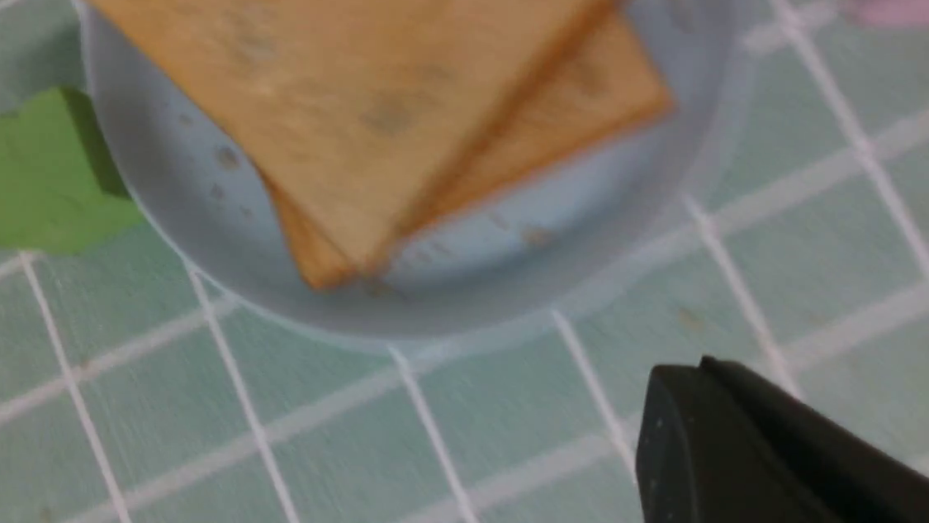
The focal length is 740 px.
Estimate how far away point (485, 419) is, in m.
0.22
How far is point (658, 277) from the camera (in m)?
0.21
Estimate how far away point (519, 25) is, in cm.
19.3
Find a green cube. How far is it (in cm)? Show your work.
Pixel: (39, 168)
Opposite edges: (13, 110), (79, 253)
Span in the image = sqrt((79 - 13)**2 + (253 - 110)**2) = 157 px
Actual span ~ 4.7 cm
Depth = focal length * actual span / span in the image = 740 * 4.7 / 157 = 22.2 cm
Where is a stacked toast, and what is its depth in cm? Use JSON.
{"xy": [370, 53], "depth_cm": 19.8}
